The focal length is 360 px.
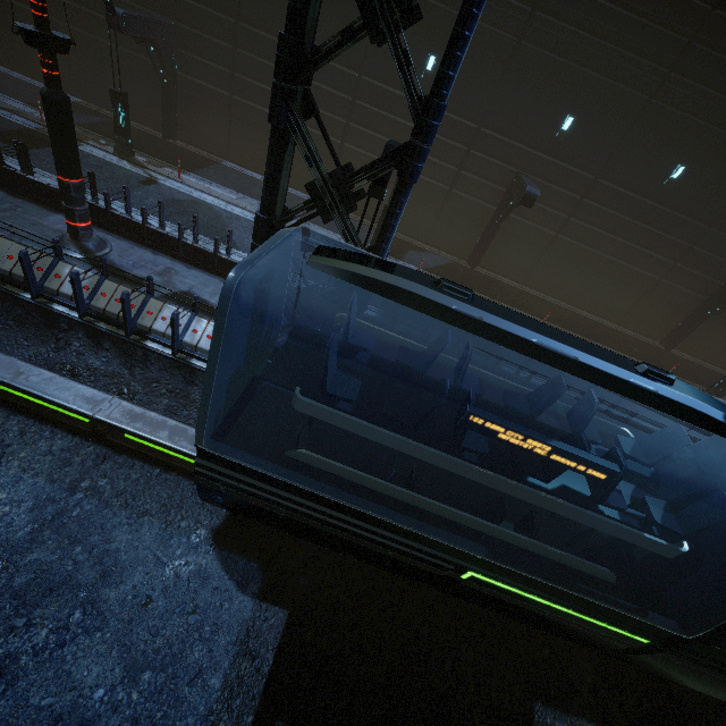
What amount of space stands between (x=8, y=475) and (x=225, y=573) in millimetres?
4580

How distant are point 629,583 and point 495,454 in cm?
392

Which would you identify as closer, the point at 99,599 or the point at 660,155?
the point at 99,599

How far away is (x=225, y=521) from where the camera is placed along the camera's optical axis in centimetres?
764

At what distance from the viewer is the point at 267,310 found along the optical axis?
5676 mm

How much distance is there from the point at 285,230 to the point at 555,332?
3.91 metres

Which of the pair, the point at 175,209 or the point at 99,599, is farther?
the point at 175,209

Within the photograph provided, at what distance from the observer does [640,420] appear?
13953 mm

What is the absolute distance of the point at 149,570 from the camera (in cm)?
663

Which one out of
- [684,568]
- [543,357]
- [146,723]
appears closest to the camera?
[543,357]

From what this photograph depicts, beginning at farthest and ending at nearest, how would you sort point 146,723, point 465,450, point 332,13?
1. point 332,13
2. point 146,723
3. point 465,450

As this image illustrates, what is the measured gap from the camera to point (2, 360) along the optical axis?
7.87 meters

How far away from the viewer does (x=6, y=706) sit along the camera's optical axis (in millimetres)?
5020

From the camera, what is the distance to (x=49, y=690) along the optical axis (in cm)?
524

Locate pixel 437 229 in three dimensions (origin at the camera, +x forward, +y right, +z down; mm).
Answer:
(20062, 4107, -7367)

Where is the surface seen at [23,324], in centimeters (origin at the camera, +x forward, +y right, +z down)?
(888, -831, -93)

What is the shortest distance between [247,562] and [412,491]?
12.8 ft

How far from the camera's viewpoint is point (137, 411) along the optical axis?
8008 millimetres

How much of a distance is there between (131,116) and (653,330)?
31672 mm

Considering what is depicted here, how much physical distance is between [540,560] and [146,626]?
6.87m

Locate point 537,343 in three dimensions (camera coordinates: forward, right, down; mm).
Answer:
(4383, 2102, -240)

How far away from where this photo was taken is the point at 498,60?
50.7 feet

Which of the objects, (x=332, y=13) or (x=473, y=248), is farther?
(x=473, y=248)
